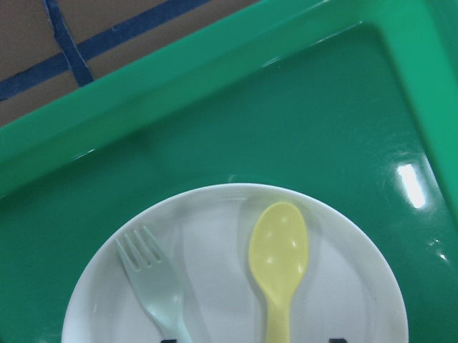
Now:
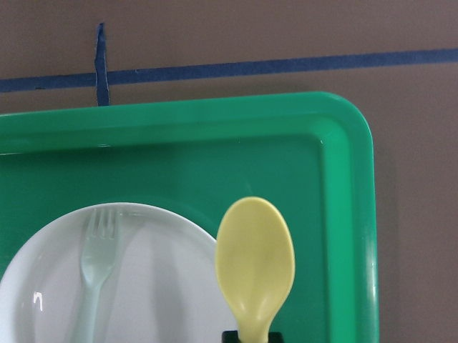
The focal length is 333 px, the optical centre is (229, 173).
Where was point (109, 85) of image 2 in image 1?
[86, 61]
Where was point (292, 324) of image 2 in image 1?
[421, 259]
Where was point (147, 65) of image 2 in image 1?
[124, 15]
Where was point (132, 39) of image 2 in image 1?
out of view
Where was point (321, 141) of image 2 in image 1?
[378, 26]
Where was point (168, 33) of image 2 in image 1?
out of view
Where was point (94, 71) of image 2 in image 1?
[59, 50]
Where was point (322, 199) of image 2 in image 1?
[403, 97]
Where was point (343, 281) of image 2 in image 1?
out of view
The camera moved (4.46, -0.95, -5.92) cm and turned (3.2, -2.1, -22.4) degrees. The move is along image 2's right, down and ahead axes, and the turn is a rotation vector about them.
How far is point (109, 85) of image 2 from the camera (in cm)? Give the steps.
Same point in image 1: (86, 61)
Lens distortion: small
Corrected for the turn = (86, 61) rotated by (-3.2, 2.1, 22.4) degrees = (151, 40)
Shift in y = 40 - 85 = -45 px
Pixels from centre = 40 - 173 = -133 px
Depth = (focal length * move down - pixels from centre * move ahead) / shift = (333 * (-0.95) - (-133) * (-5.92)) / (-45) = (-316.35 - 787.36) / (-45) = -1103.71 / (-45) = 24.5 cm
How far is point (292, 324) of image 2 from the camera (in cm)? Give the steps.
Same point in image 1: (421, 259)
Lens distortion: small
Corrected for the turn = (421, 259) rotated by (-3.2, 2.1, 22.4) degrees = (388, 353)
Shift in x = 388 - 292 = 96 px
Pixels from centre = 388 - 229 = 159 px
Depth = (focal length * move right - pixels from centre * move ahead) / shift = (333 * 4.46 - 159 * (-5.92)) / 96 = (1485.18 - (-941.28)) / 96 = 2426.46 / 96 = 25.3 cm
